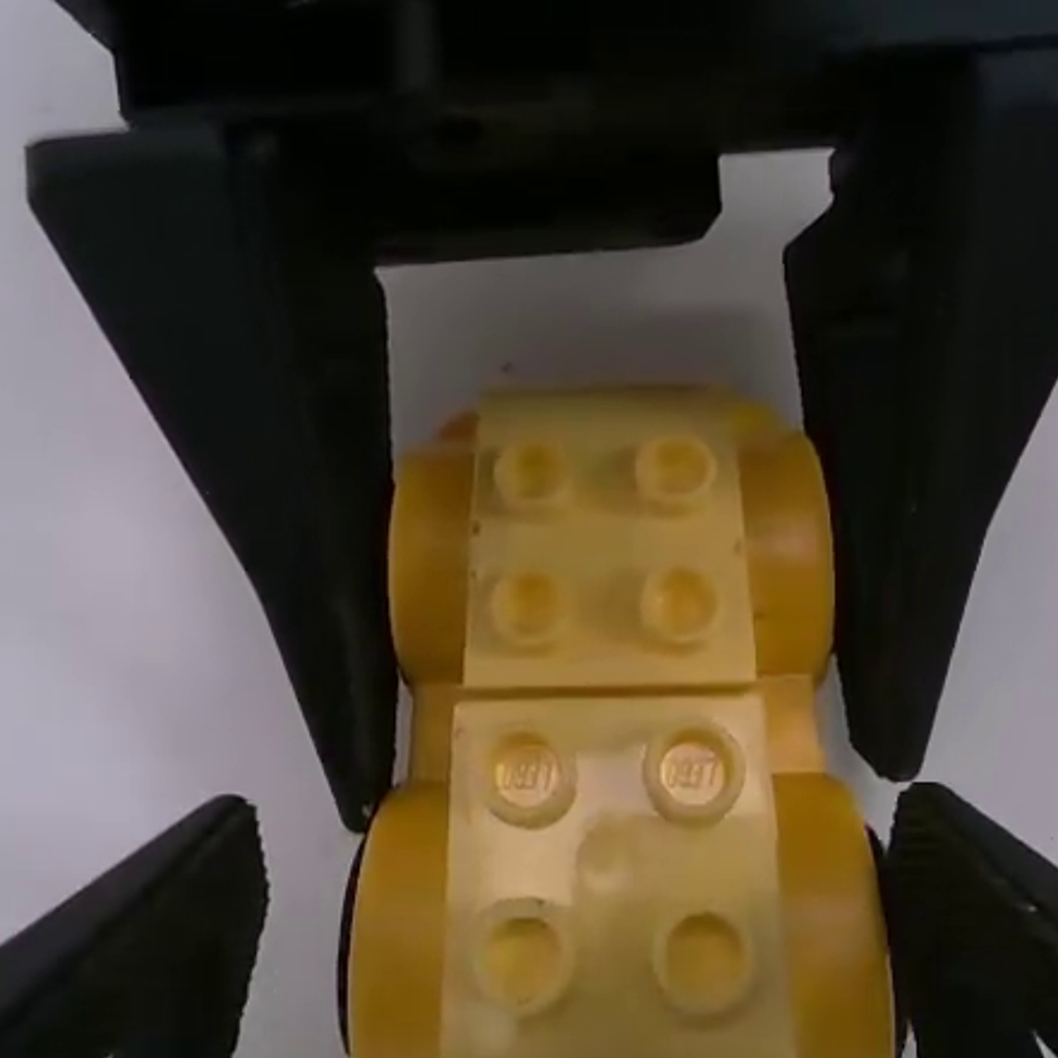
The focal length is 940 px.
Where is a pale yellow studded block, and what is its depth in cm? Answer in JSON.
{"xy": [608, 572], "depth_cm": 10.5}
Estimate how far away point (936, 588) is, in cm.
10.2
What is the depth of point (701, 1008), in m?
0.086
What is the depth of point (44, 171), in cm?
8.1
